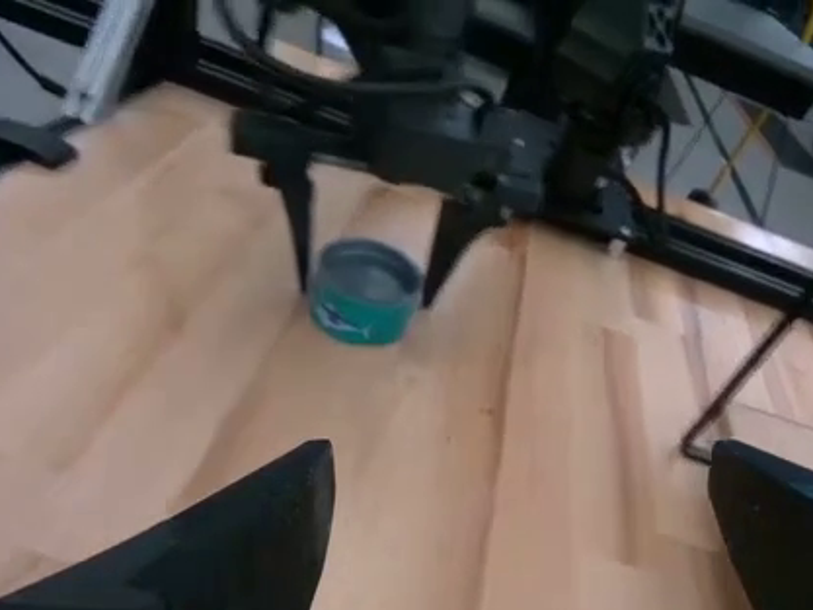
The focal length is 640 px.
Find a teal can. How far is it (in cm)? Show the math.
Pixel: (367, 279)
Opposite edges: (312, 282), (417, 303)
Span in the image = sqrt((417 - 312)^2 + (303 - 282)^2) = 107 px
Actual span: about 6.1 cm
Distance = focal length * actual span / span in the image = 640 * 6.1 / 107 = 36.5 cm
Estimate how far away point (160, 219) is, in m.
0.398
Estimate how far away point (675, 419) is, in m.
0.420
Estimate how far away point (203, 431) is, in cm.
29.6
